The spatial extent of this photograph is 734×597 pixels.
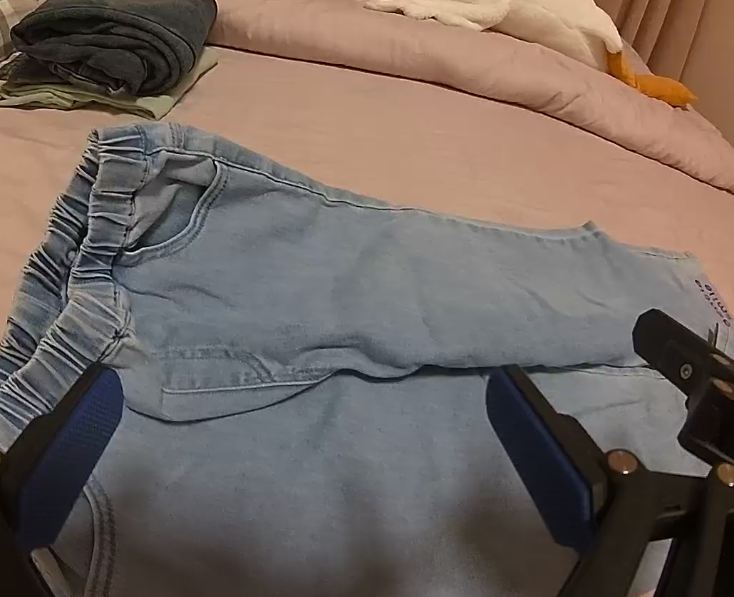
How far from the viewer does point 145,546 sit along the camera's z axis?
166mm

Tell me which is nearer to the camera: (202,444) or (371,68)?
(202,444)

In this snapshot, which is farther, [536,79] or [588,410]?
[536,79]

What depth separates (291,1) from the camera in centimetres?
53.9

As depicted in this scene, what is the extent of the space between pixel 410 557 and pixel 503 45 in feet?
2.385

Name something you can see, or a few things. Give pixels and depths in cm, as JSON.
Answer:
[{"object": "jeans", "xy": [380, 319], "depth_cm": 26.4}, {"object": "bed", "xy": [380, 134], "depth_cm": 46.9}]

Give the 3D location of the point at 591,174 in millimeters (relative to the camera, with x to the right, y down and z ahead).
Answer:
(322, -162, 543)

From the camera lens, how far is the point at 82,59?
1.090ft

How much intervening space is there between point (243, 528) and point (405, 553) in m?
0.082

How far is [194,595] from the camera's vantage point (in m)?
0.159

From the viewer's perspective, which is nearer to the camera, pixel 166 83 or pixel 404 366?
pixel 404 366

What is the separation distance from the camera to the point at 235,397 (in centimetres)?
23.0

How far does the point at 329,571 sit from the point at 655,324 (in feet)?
0.586

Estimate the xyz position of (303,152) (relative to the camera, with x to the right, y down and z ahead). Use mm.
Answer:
(-61, -143, 410)

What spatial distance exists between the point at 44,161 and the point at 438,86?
544 mm

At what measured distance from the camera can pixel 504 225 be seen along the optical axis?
1.326 feet

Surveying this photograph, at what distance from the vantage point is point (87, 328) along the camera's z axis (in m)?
0.181

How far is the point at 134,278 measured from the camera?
246 mm
